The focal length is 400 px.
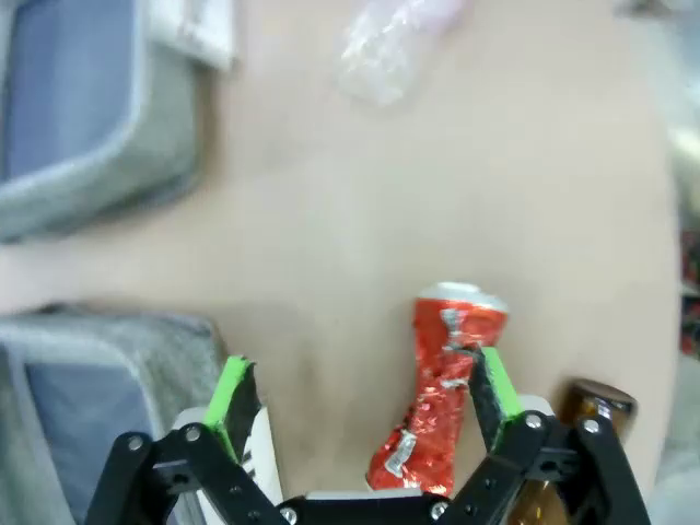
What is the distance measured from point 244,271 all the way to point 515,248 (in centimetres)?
16.6

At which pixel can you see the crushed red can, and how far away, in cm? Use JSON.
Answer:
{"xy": [443, 377], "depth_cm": 18.7}

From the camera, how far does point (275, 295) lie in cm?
23.9

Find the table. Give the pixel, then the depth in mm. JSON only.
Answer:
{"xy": [492, 163], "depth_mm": 227}

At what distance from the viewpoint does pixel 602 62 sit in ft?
0.711

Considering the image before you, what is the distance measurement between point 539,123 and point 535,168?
0.031m

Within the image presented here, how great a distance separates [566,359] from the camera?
23.0cm

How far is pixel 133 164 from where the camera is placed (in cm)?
16.7

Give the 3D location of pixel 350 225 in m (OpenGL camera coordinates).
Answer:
(0.000, 0.026, -0.234)

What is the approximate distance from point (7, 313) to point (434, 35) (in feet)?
1.312

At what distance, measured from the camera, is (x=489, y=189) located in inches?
8.97

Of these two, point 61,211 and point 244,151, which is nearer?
point 61,211

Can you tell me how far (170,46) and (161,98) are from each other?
0.117 ft

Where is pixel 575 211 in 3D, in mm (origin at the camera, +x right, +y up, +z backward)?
(143, 37, -225)

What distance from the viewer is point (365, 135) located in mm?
230

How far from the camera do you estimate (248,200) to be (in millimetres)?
236

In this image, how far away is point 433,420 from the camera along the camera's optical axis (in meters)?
0.189

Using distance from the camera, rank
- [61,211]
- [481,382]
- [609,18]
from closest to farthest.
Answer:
[481,382], [61,211], [609,18]

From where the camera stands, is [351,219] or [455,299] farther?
[351,219]
